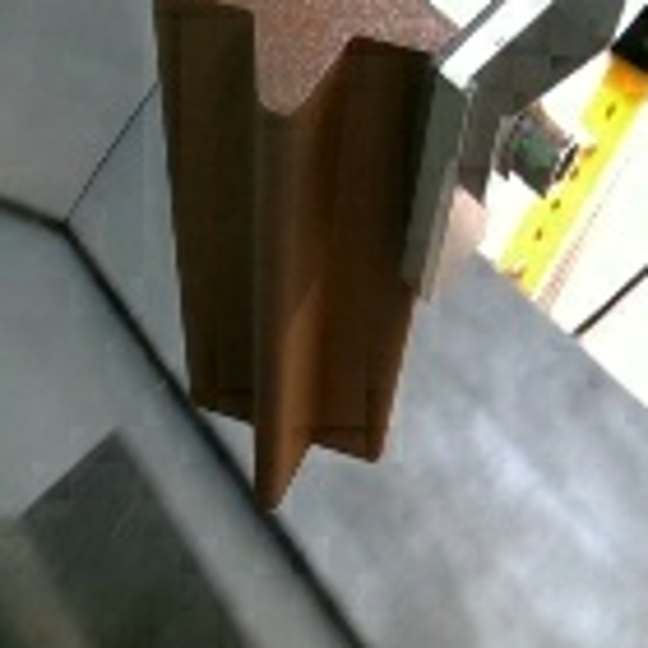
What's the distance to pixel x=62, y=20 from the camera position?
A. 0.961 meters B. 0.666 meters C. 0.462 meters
C
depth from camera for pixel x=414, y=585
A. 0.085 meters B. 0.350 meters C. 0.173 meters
B
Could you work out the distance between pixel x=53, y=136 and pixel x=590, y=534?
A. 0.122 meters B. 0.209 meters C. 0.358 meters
C
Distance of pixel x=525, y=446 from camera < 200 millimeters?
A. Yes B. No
B
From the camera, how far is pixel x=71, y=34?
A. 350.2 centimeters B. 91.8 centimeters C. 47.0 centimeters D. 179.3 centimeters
C
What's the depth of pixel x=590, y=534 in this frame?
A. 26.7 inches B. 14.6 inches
B
